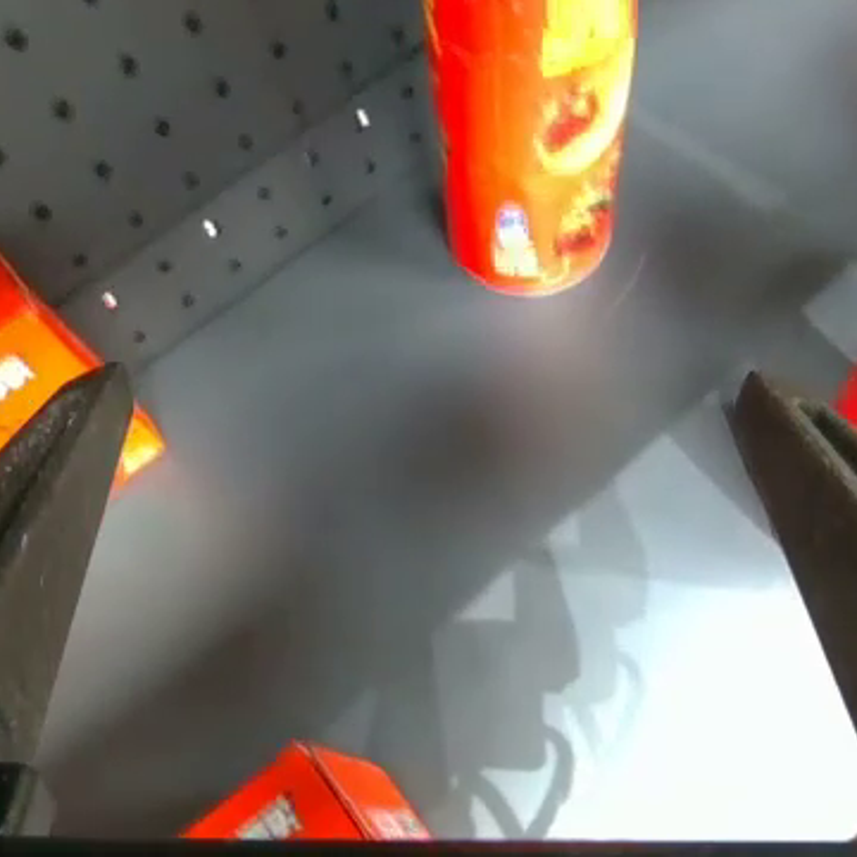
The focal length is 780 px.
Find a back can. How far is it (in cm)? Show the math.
Location: (534, 132)
Opposite edges: (443, 147), (620, 147)
Size in the image = 620 - 443 = 177 px
Actual size ≈ 5.7 cm
Depth = focal length × actual size / size in the image = 780 × 5.7 / 177 = 25.1 cm
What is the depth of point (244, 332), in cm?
31.9
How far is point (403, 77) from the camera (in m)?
0.31
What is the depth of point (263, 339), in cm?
31.6
